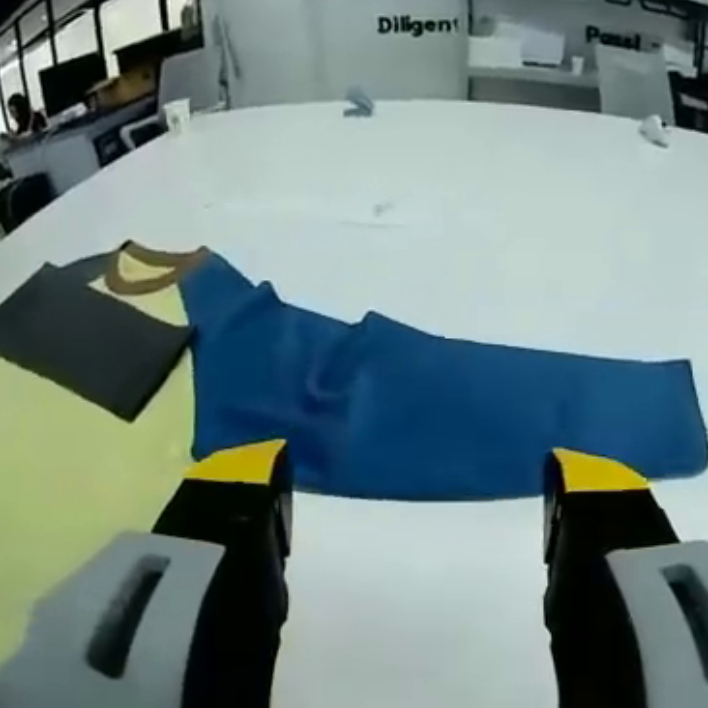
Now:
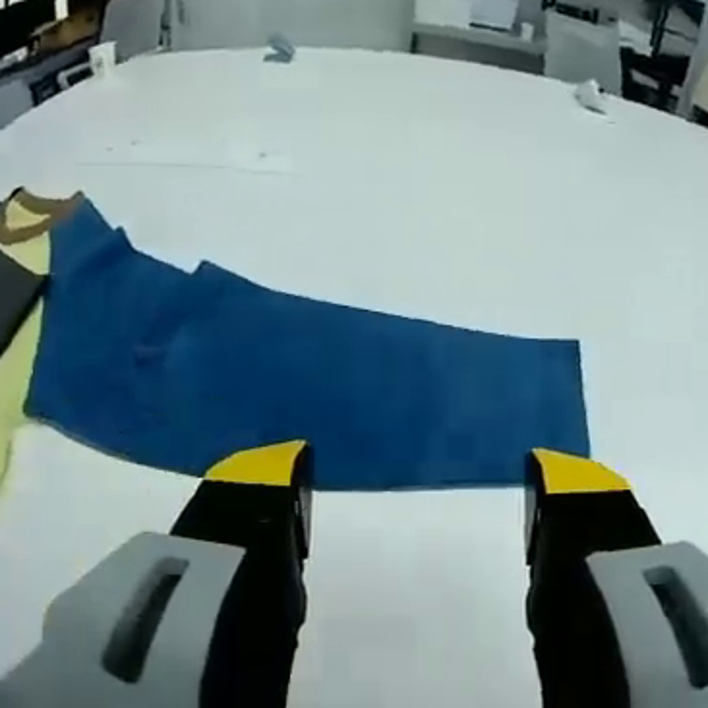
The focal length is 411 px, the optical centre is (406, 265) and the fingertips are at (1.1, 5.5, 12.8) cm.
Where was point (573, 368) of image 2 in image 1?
[689, 386]
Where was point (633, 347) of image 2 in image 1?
out of view
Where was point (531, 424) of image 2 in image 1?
[658, 439]
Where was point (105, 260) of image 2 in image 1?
[253, 312]
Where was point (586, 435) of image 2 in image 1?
[707, 448]
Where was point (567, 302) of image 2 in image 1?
[667, 322]
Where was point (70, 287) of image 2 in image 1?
[220, 338]
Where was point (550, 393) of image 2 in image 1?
[673, 410]
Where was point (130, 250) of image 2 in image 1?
[278, 302]
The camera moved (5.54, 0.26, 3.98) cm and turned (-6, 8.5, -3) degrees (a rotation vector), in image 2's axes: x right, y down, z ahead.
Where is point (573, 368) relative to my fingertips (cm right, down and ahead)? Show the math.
Match in image 1: (689, 386)
Lens distortion: too large to triangulate
Depth by eye: about 21.5 cm
Right of the camera: about 9.5 cm
Down from the camera: about 5.9 cm
Offset = (right, down, depth) - fingertips = (9.5, 5.9, 21.5) - (1.1, 5.5, 12.8) = (8.4, 0.4, 8.7) cm
Is that point where the fingertips would close? no
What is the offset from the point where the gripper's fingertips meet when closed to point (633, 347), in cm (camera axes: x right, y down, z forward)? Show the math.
Match in image 1: out of view, so can't triangulate
Depth by eye: about 23.0 cm
Right of the camera: about 14.5 cm
Down from the camera: about 5.2 cm
Offset = (right, down, depth) - fingertips = (14.5, 5.2, 23.0) - (1.1, 5.5, 12.8) = (13.4, -0.3, 10.2) cm
Is that point where the fingertips would close? no
